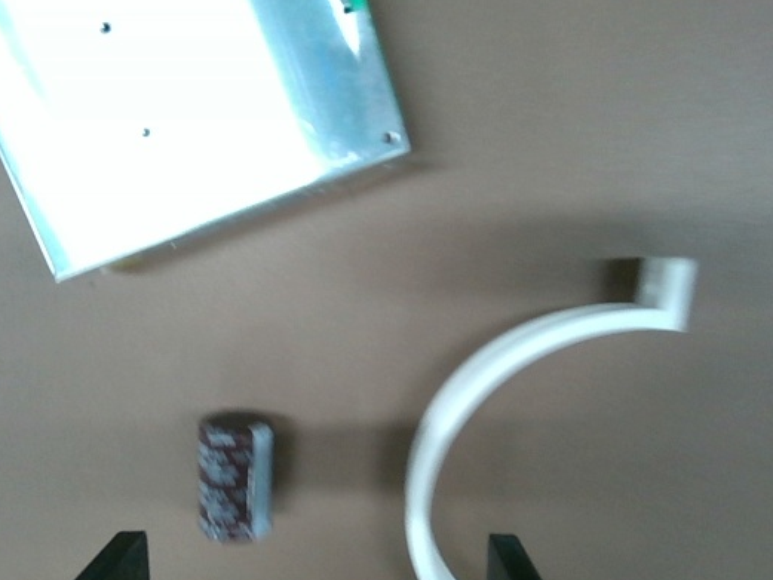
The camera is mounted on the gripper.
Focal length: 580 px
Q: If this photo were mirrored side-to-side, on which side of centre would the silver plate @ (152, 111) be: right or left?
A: right
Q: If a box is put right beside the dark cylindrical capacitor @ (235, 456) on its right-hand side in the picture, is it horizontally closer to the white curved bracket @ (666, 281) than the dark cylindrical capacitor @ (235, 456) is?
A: yes
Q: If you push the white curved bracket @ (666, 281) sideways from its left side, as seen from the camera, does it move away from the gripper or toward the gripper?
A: away from the gripper
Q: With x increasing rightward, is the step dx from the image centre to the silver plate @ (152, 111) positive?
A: no
